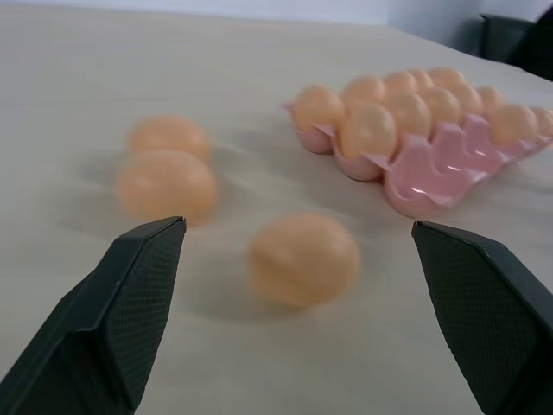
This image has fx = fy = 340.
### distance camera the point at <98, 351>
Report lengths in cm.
5.8

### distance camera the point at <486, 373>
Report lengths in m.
0.069

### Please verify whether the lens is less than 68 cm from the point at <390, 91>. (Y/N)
Y

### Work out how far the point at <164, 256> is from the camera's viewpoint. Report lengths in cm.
8.5

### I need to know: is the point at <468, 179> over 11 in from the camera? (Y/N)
N

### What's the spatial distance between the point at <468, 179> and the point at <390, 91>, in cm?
10.1

